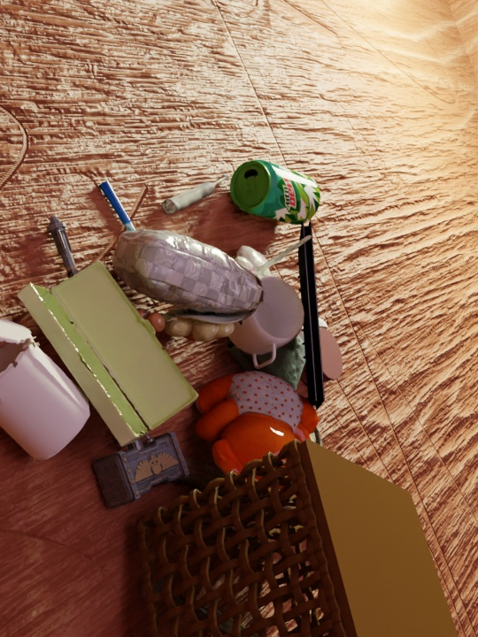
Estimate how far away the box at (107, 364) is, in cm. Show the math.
Edges: (64, 280), (162, 424)
Real size parallel to the image plane ≈ 18.0 cm
Apparent size = sqrt((162 - 64)^2 + (424 - 280)^2) = 174 px
Focal length ≈ 810 px
Distance from the camera = focal length * real size / apparent size = 810 * 18.0 / 174 = 83.8 cm
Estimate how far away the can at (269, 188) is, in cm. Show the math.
Edges: (230, 180), (319, 203)
Real size parallel to the image plane ≈ 14.4 cm
Apparent size = sqrt((319 - 230)^2 + (203 - 180)^2) = 92 px
Distance from the camera = focal length * real size / apparent size = 810 * 14.4 / 92 = 126.8 cm
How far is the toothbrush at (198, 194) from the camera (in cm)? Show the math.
Edges: (161, 208), (227, 178)
Real size parallel to the image plane ≈ 10.3 cm
Apparent size = sqrt((227 - 161)^2 + (208 - 178)^2) = 72 px
Distance from the camera = focal length * real size / apparent size = 810 * 10.3 / 72 = 115.9 cm
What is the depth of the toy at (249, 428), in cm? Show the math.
Edges: (212, 458), (315, 409)
Real size parallel to the image plane ≈ 13.8 cm
Apparent size = sqrt((315 - 212)^2 + (458 - 409)^2) = 114 px
Distance from the camera = focal length * real size / apparent size = 810 * 13.8 / 114 = 98.1 cm
